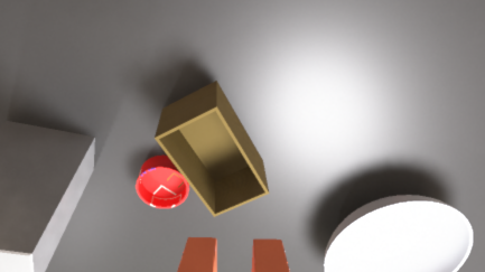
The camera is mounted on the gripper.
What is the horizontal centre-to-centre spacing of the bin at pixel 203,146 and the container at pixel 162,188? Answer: 2.1 in
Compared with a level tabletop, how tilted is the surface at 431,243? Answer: 43 degrees
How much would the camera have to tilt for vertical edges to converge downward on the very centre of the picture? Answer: 30 degrees
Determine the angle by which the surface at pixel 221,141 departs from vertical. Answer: 90 degrees
